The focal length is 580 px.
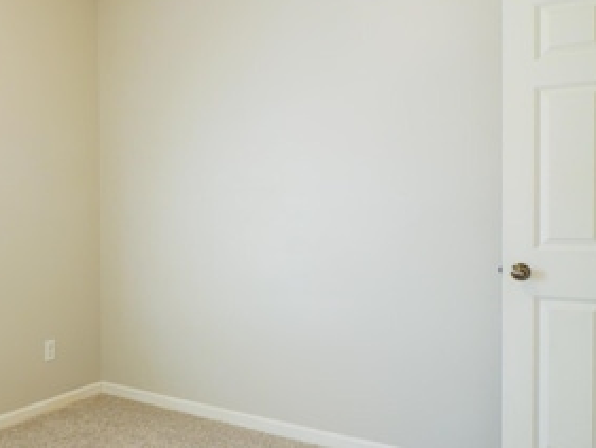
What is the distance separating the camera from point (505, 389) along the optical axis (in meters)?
2.68

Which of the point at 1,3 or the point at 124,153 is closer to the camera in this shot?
the point at 1,3

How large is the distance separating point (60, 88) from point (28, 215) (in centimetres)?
84

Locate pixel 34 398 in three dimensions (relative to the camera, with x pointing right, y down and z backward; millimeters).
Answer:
(-1551, 1039, -3174)

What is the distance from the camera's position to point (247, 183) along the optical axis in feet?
10.8

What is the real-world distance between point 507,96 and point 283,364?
1671mm

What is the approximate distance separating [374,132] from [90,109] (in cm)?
183

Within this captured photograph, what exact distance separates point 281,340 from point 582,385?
1323mm

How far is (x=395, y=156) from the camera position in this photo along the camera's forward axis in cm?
297

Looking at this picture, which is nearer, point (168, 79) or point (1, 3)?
point (1, 3)

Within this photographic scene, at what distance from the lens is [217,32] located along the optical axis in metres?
3.33

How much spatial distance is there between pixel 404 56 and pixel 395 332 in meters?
1.31

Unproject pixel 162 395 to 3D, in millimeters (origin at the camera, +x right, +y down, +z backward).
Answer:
(-857, 1077, -3535)

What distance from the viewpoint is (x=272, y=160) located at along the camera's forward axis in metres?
3.22

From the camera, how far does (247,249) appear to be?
330 cm

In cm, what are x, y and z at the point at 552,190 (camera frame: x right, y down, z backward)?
(95, -13, -262)

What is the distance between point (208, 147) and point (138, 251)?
2.71ft

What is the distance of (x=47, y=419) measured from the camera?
313 cm

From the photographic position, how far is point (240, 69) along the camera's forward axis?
3.28 m

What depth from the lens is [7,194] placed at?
297cm
